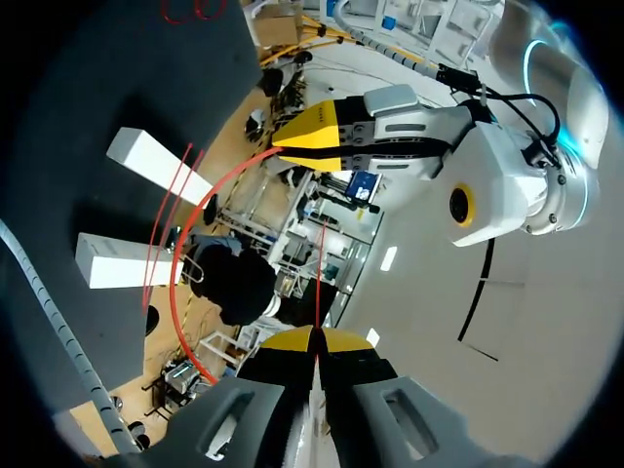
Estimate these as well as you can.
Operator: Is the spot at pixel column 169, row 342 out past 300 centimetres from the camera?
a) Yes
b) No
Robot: b) No
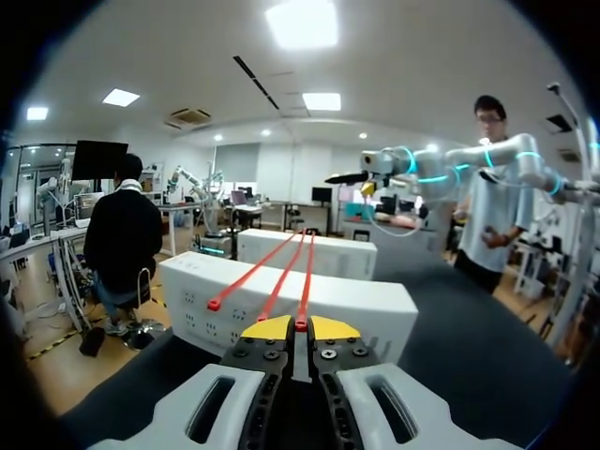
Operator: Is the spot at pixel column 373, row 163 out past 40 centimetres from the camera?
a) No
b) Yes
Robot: b) Yes
